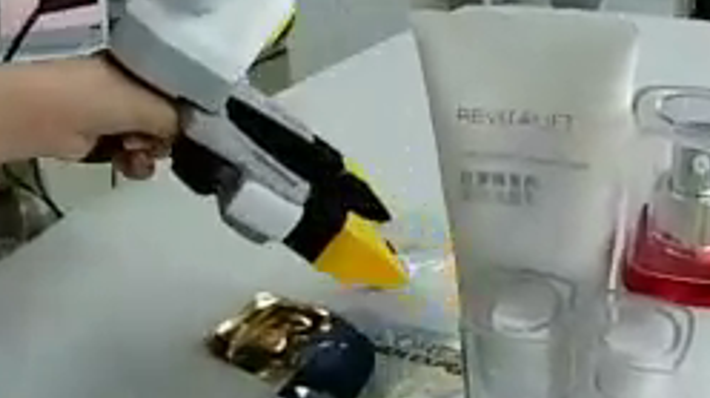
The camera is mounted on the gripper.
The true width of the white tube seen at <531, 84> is 2.0 inches.
